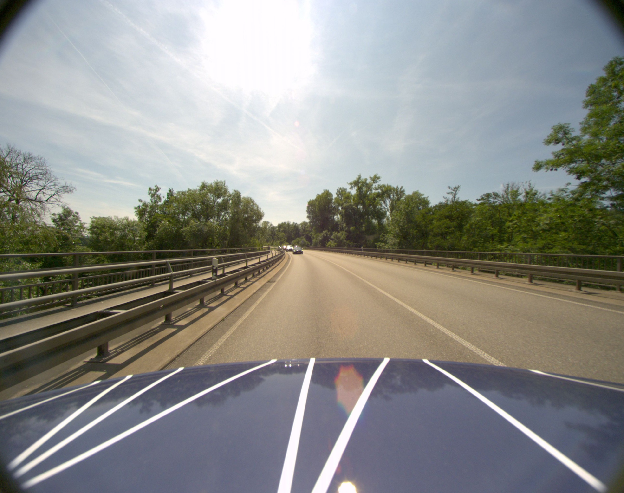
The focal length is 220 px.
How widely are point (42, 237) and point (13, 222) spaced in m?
0.91

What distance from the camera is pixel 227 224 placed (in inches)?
1510

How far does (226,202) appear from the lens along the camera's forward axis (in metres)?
34.9

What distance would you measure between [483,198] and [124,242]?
6930cm

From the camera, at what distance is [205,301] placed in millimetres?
5073

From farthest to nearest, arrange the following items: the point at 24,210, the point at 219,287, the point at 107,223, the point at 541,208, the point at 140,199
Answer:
the point at 140,199, the point at 107,223, the point at 541,208, the point at 24,210, the point at 219,287

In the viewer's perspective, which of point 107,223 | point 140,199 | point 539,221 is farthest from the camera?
point 140,199

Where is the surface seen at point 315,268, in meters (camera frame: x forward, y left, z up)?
(15.98, -0.19, -1.43)

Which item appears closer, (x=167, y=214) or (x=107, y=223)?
(x=107, y=223)

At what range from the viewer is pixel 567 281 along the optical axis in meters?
6.14

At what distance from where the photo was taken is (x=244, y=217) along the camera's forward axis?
39.0m

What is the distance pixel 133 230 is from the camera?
101 feet

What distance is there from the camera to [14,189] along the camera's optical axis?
8151mm

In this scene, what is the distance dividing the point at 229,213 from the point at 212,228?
20.8 ft

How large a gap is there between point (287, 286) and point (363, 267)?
806 cm

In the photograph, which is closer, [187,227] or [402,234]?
[187,227]

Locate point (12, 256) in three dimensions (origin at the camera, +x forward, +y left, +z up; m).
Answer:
(7.30, 10.01, -0.24)

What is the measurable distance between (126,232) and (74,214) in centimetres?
2146

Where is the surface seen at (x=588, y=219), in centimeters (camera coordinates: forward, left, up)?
(1349, -1694, 183)

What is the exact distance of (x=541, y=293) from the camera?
6.59 m

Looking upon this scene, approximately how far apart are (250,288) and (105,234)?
112 ft

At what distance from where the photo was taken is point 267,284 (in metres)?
9.71

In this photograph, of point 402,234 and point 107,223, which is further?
point 402,234
